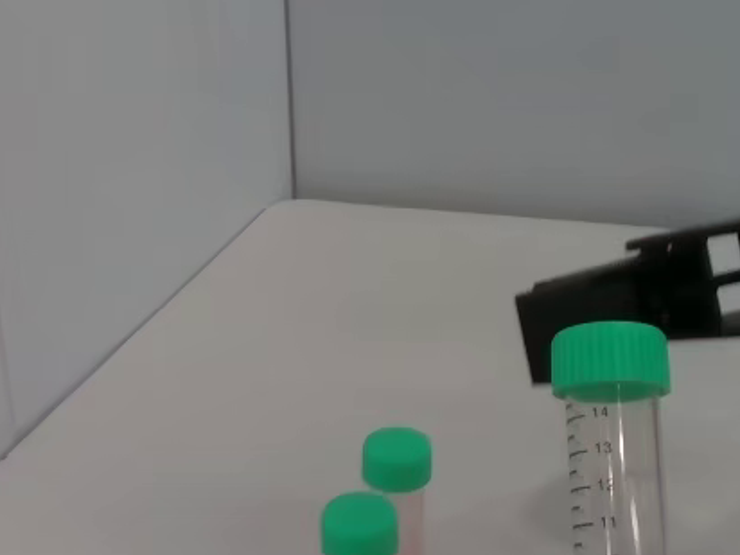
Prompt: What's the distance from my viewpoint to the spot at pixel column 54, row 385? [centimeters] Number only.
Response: 55.4

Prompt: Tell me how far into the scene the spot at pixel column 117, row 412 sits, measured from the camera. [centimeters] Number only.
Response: 55.4

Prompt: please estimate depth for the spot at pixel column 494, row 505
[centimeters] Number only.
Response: 48.6

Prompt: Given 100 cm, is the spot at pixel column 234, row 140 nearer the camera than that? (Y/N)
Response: Y.

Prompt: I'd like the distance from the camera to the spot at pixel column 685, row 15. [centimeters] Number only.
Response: 73.1

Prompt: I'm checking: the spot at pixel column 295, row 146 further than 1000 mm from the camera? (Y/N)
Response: N.

